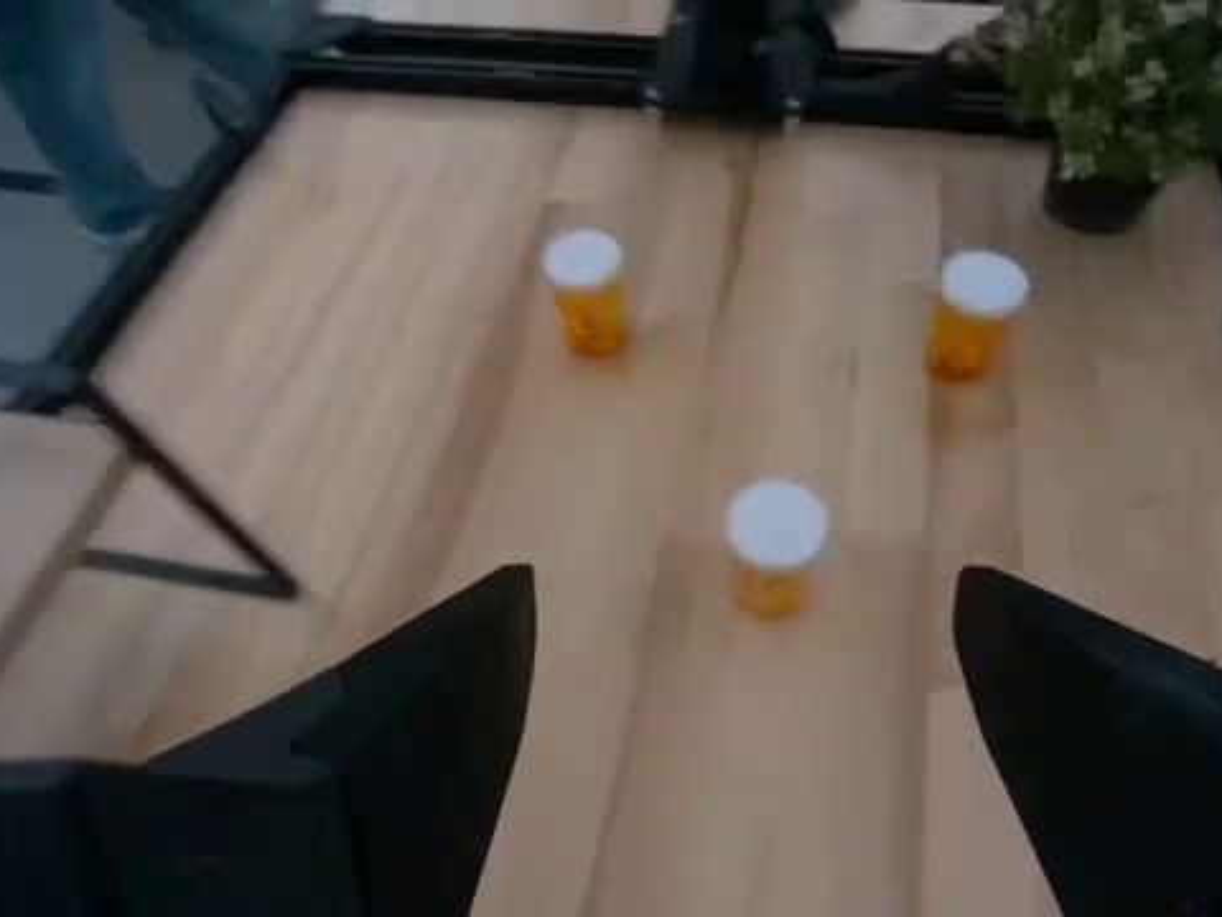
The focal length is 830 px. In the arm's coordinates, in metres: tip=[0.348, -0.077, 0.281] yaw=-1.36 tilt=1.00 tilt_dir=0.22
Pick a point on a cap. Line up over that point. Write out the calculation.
Cap: at (775, 510)
Spot straight below the gripper: below the picture
Error right in the picture ≈ 0.028 m
Error up in the picture ≈ 0.160 m
Picture right, in the arm's axes = (cos(yaw), sin(yaw)) = (cos(-1.36), sin(-1.36)) = (0.209, -0.978)
Picture up, in the arm's axes = (-sin(yaw), cos(yaw)) = (0.978, 0.209)
Move = error right × picture right + error up × picture up = 0.028 × (0.209, -0.978) + 0.160 × (0.978, 0.209) = (0.162, 0.006) m
New position = tip + move = (0.348, -0.077) + (0.162, 0.006) = (0.510, -0.071) m
Distance to move = √(0.162² + 0.006²) = 0.162 m
Already lined up (within 0.02 m)? 0.162 ≥ 0.02, so no
